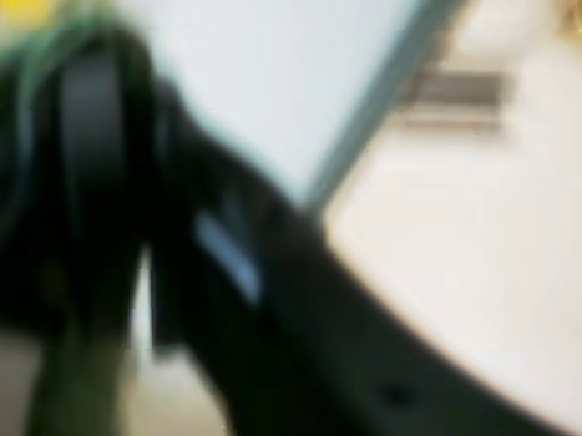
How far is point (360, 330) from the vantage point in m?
0.07

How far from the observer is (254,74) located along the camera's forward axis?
42.8 cm

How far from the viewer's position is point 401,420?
0.06 meters

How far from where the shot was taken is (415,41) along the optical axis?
0.32m

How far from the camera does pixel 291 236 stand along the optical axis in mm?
82

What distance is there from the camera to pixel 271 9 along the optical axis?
407 mm
